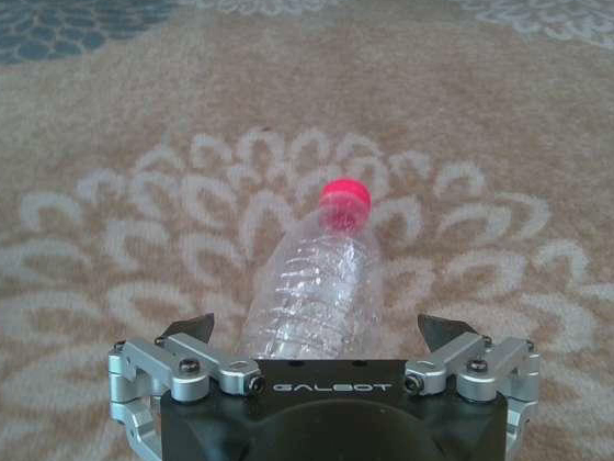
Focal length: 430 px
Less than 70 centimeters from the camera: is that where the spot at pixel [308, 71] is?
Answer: Yes.
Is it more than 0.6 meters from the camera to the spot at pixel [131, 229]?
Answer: No.
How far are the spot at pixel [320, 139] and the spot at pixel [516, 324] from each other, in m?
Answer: 0.212 meters.
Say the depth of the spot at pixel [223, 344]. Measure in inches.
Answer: 9.2 inches.
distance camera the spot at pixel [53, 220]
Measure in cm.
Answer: 29.2 centimeters.
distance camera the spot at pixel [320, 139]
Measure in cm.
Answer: 37.3 centimeters.
